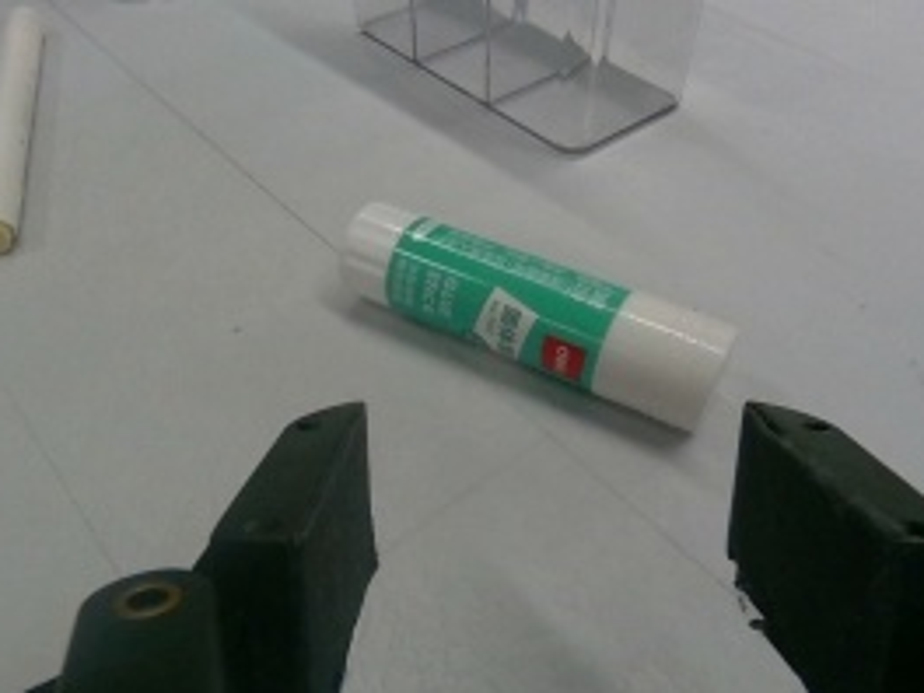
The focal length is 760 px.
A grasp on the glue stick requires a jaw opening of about 24 mm.
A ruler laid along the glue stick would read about 95 mm.
